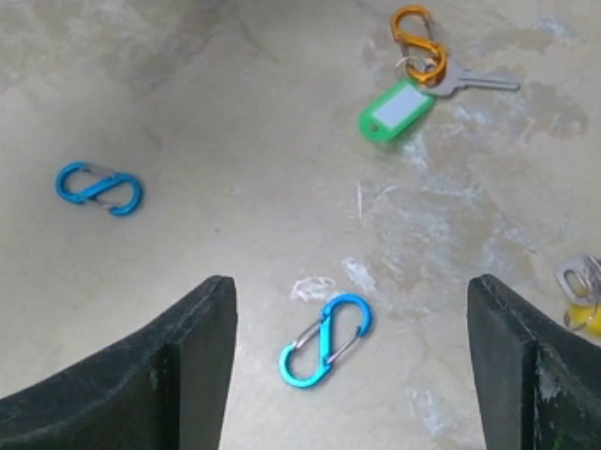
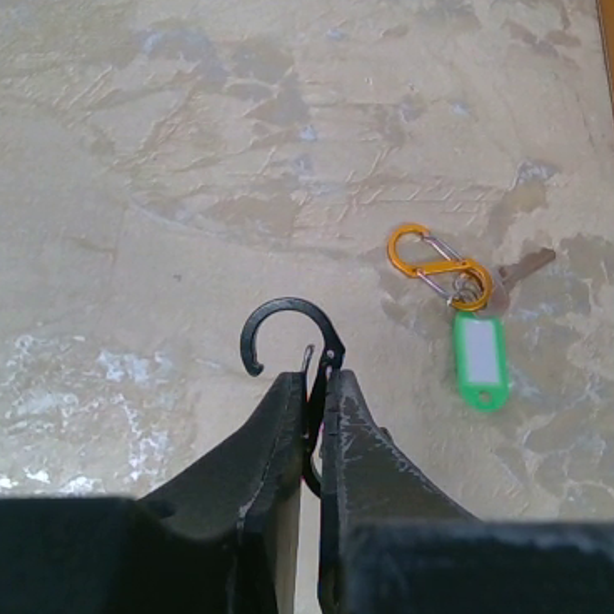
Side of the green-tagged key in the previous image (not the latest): right.
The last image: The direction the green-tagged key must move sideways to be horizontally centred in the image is left.
